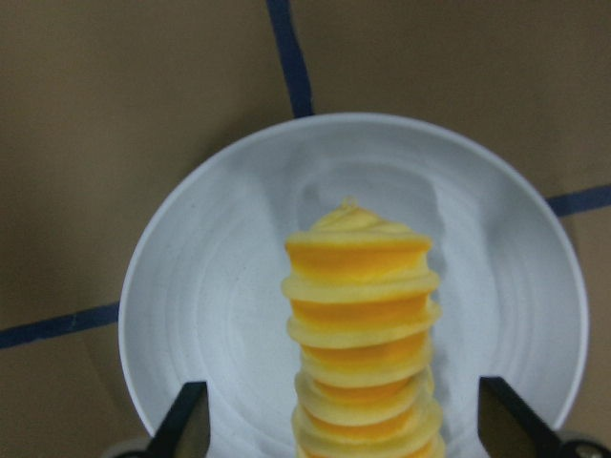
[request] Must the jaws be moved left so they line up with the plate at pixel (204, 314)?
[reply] yes
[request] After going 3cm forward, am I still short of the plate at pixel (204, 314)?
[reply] yes
